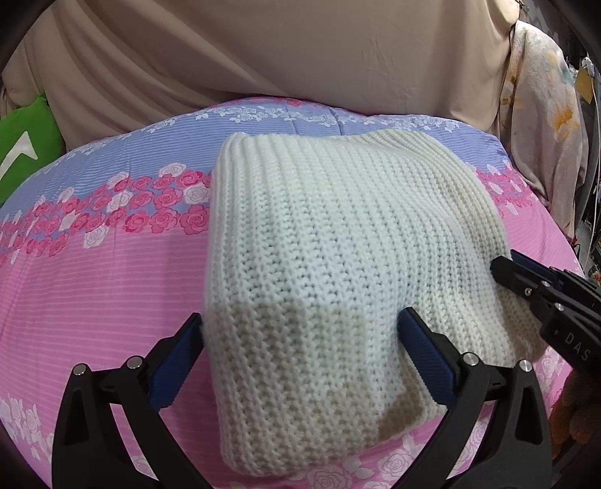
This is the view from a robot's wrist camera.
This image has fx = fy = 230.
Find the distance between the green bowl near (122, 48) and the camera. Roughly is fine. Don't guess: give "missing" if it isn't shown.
missing
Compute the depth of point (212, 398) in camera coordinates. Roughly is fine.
103 millimeters
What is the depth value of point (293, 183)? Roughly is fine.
126 millimeters
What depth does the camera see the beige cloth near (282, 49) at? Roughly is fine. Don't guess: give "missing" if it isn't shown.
335 millimeters
